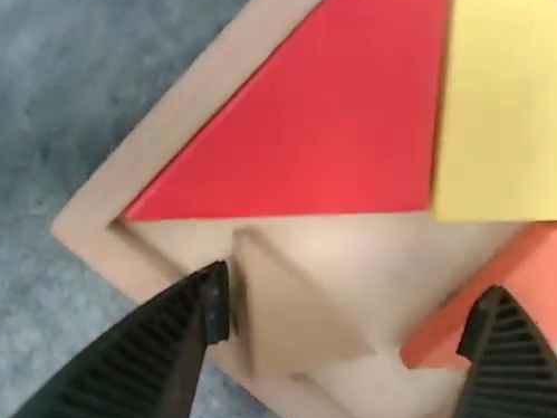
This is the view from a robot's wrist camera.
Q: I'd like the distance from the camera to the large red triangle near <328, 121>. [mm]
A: 109 mm.
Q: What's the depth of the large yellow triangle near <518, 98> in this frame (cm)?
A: 11.0 cm.
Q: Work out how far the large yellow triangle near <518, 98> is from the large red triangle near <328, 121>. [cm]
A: 4.1 cm.
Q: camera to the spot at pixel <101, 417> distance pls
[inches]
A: 3.2 in.
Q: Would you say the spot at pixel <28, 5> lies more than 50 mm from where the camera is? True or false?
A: True.
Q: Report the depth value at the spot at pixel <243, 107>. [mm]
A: 107 mm.
